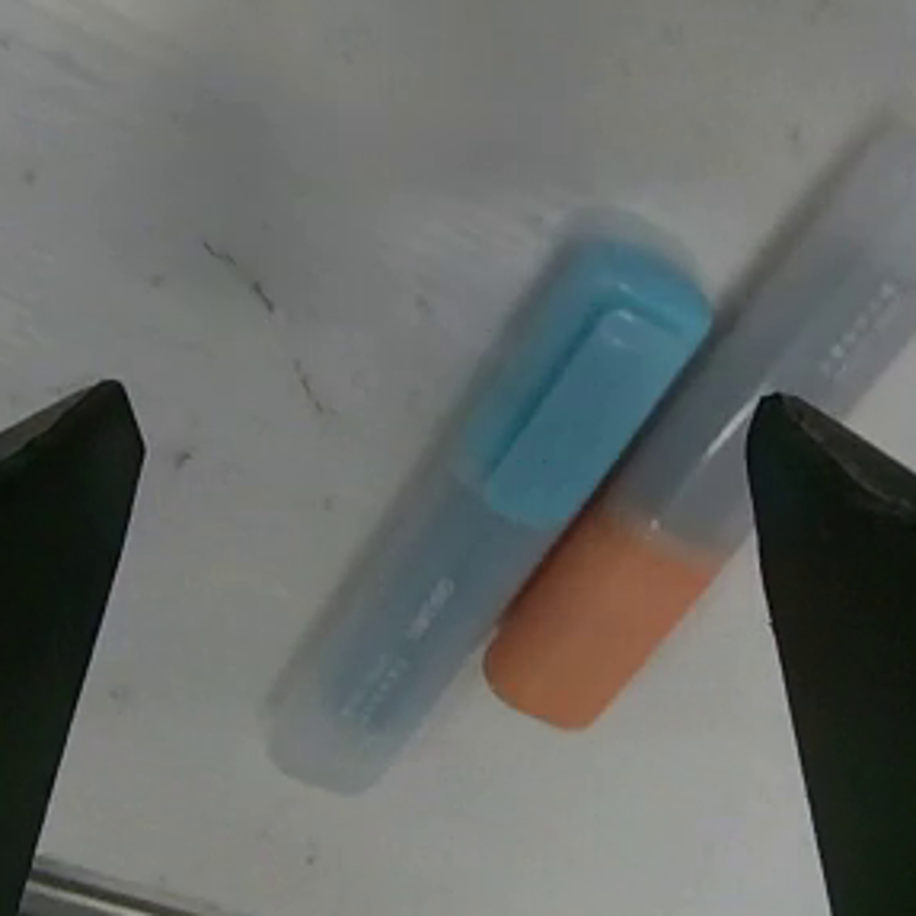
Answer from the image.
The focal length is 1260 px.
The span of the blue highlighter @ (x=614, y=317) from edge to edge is 0.025 metres.
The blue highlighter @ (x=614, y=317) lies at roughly 0.189 metres from the camera.
